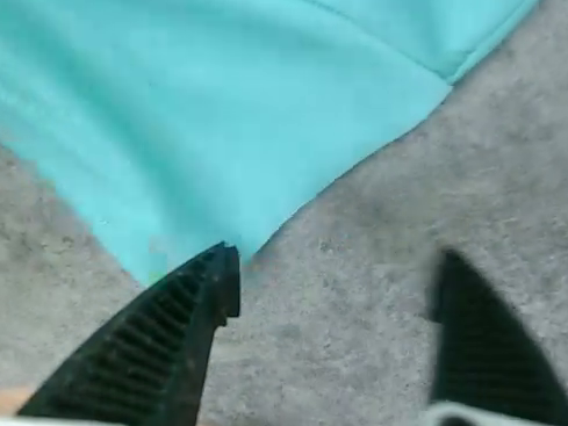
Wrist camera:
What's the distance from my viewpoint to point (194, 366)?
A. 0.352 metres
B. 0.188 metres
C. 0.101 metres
C
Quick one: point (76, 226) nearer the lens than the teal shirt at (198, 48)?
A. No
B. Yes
A
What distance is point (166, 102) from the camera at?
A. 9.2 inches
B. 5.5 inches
B
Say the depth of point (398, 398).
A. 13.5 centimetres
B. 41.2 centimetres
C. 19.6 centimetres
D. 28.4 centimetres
C
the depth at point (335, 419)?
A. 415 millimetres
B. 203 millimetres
B
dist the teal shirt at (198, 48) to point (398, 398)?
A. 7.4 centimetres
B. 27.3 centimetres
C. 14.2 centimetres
C
